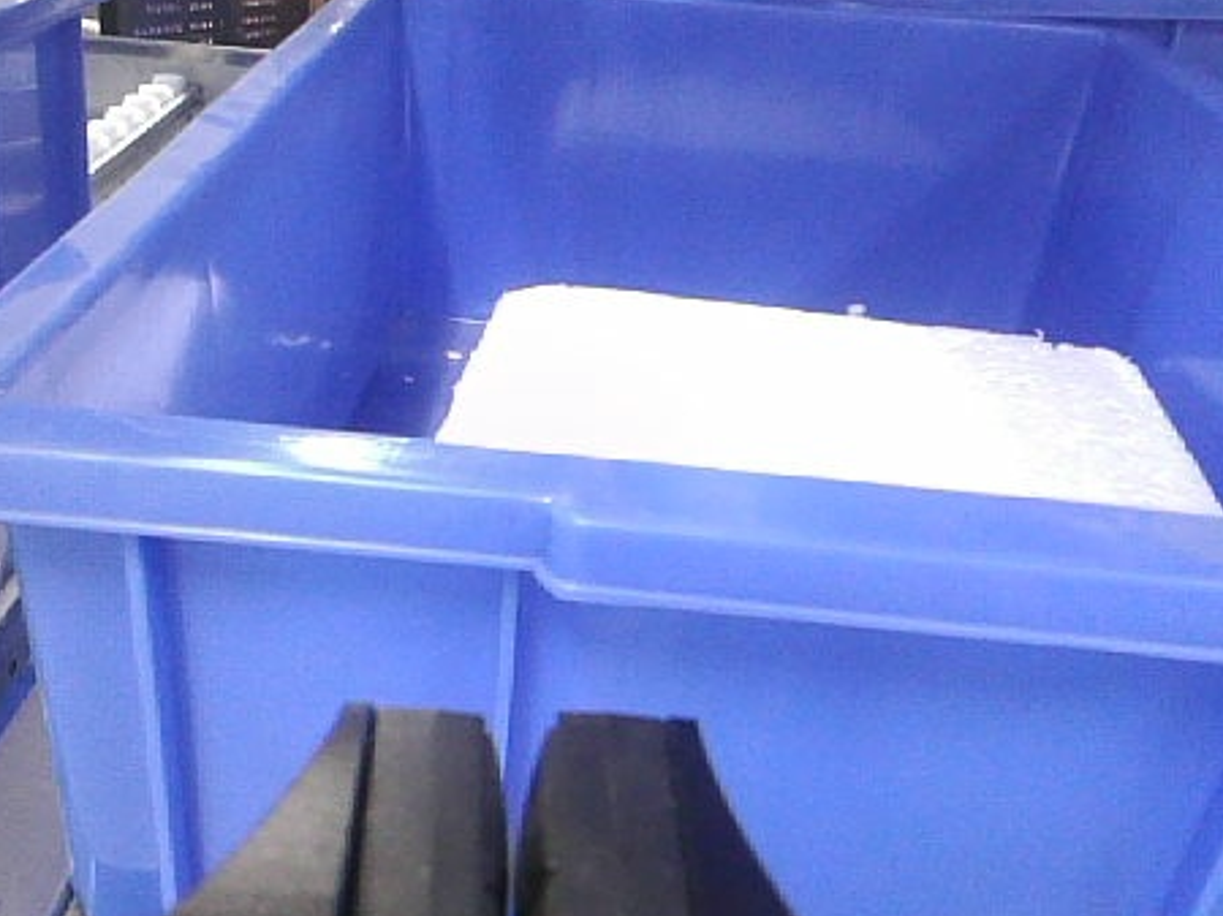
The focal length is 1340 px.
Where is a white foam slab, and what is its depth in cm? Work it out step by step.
Location: (835, 392)
Edges: (467, 360), (1176, 427)
Span in the image = √((1176 − 467)² + (427 − 360)²) = 712 px
Physical span ≈ 24.0 cm
Distance from the camera = focal length × physical span / span in the image = 1340 × 24.0 / 712 = 45.2 cm
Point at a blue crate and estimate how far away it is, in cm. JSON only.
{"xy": [727, 653], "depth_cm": 23.3}
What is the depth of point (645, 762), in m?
0.106
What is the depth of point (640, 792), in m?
0.102
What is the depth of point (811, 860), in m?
0.262
